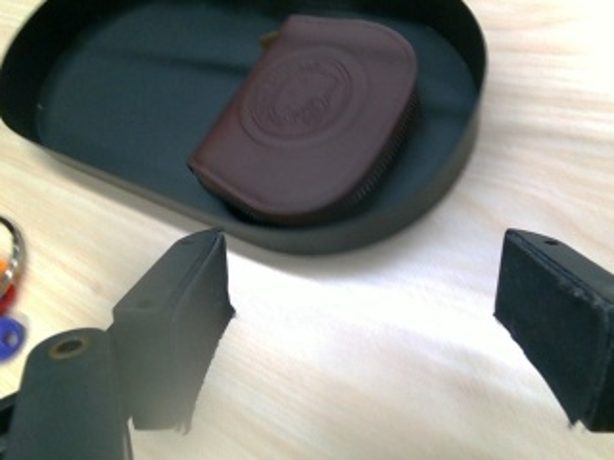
Would you say the point at <457, 332> is behind the point at <47, 317>, depth-wise, from the camera's view? (Y/N)
N
Please tell me whether the point at <590, 217> or the point at <520, 311> is farther from the camera.
the point at <590, 217>
Between the point at <457, 332> and the point at <432, 344>, how far is it?
11 mm
How much distance separates the camera from the point at <438, 183>?
163 mm
